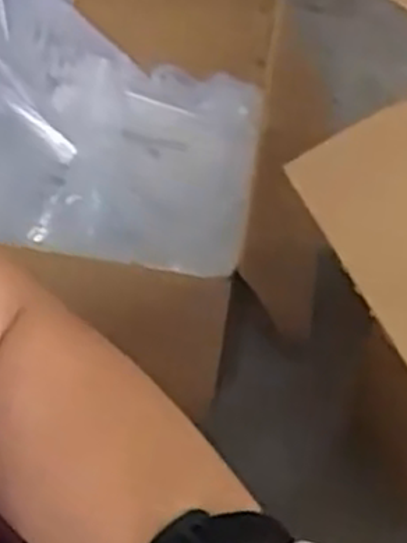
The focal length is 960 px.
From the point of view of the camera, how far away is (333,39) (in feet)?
5.063

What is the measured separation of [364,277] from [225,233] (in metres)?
0.553

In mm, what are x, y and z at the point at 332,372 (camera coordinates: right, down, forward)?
(150, 117, 1116)

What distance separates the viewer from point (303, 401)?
3.699 ft

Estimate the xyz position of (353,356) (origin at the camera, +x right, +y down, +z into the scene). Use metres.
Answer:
(0.172, 0.098, 1.101)

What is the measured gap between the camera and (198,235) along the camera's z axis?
1178 millimetres

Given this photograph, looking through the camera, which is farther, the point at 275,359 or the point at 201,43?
the point at 201,43

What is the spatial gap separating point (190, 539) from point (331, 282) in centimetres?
83.6

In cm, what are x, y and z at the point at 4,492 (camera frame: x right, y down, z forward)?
(-7.7, 8.5, 36.4)

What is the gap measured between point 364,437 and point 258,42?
544mm

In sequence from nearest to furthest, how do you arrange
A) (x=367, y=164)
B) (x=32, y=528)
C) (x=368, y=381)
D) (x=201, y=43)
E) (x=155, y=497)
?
(x=155, y=497) → (x=32, y=528) → (x=367, y=164) → (x=368, y=381) → (x=201, y=43)

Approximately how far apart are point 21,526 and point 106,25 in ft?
3.558

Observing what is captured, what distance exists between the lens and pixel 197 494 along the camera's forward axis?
325 millimetres

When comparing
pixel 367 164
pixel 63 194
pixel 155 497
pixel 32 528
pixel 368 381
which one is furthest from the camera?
pixel 63 194

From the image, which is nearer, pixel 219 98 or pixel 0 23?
pixel 0 23

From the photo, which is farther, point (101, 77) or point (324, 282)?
point (101, 77)

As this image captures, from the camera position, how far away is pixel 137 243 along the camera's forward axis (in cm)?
121.2

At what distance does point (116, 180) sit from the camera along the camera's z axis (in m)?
1.200

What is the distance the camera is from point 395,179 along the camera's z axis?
0.645 metres

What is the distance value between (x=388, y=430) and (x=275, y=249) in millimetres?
254

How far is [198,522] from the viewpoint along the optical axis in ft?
1.012

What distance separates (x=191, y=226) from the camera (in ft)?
3.868

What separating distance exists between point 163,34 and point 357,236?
0.781 meters
